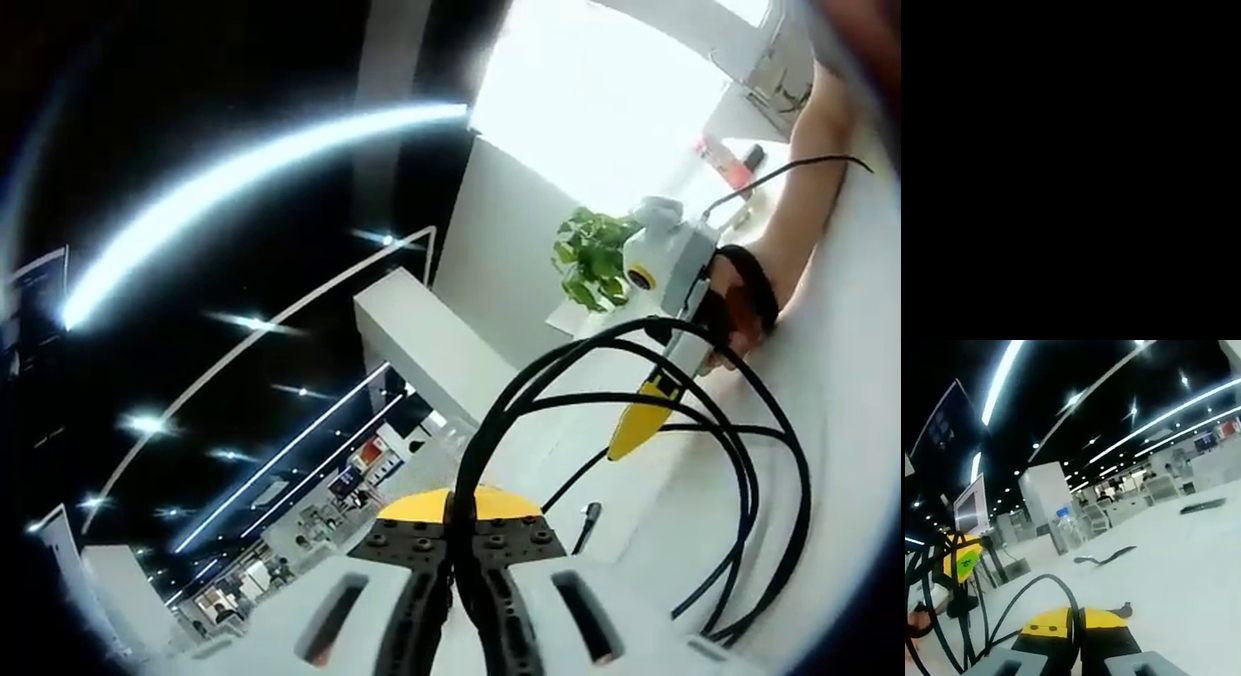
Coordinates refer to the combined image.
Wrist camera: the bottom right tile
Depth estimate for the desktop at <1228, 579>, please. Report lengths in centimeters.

12.4 cm

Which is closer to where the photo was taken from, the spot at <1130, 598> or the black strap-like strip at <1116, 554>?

the spot at <1130, 598>

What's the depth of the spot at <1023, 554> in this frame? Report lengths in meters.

1.976 m

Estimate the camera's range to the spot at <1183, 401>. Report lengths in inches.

132.7 in

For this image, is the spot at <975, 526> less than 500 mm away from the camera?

nope

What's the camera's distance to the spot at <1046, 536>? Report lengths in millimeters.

2140 mm

